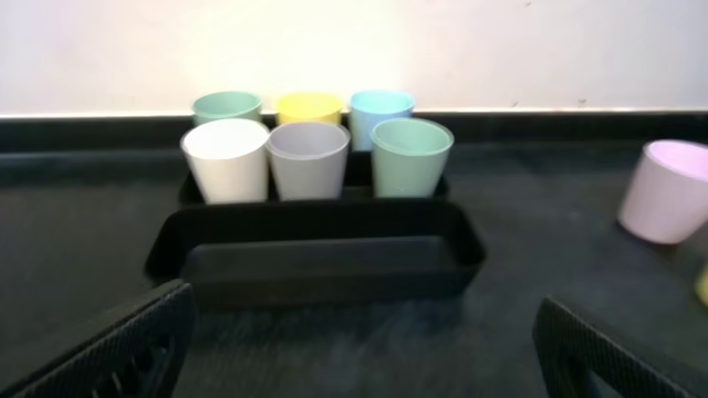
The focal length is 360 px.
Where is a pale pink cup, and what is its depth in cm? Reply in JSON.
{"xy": [665, 208], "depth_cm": 32.9}
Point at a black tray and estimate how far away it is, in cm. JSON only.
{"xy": [285, 253], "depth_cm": 32.8}
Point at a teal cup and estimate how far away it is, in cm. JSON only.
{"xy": [412, 142], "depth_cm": 36.5}
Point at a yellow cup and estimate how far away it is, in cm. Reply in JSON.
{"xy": [305, 105], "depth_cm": 42.5}
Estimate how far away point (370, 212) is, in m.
0.328
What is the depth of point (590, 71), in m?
0.472
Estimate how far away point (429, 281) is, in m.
0.271
